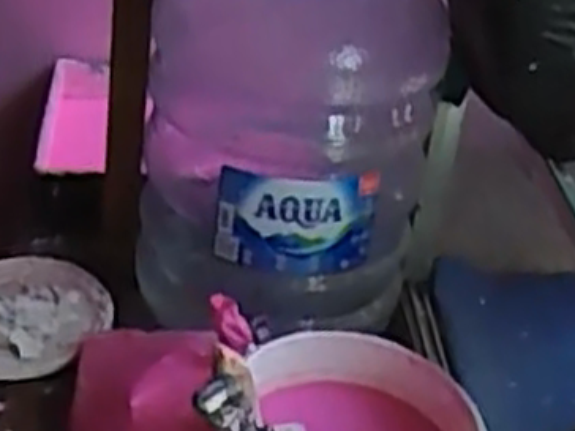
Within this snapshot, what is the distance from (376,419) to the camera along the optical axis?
0.811 meters

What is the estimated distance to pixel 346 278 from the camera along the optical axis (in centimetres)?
98.3

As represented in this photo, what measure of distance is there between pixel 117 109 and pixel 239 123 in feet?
0.484

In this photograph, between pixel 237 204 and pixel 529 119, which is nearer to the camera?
pixel 529 119

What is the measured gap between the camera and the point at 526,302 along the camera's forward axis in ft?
3.664

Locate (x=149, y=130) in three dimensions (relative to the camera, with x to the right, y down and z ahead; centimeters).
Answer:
(-13.0, -8.0, 101.2)

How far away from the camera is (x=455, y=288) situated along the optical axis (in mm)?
1117

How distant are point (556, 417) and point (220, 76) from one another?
436 mm

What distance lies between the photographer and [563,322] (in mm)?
1095

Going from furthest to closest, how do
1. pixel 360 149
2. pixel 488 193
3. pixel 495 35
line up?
pixel 488 193 > pixel 360 149 > pixel 495 35

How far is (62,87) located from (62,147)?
0.091 m

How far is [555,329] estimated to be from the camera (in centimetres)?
108.7

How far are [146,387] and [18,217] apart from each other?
2.610 feet

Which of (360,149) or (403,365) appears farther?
(360,149)

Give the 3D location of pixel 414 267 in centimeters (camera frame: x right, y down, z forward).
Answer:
(12.8, 5.2, 111.2)

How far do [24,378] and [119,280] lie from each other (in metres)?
0.231

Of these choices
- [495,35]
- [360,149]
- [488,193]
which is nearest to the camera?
[495,35]

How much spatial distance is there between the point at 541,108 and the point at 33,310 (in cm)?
56.9

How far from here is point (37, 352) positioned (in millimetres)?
1035

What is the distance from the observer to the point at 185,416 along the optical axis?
2.726 ft

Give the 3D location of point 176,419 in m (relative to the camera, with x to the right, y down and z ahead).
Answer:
(-0.085, 0.154, 0.835)

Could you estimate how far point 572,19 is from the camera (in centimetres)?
73.9
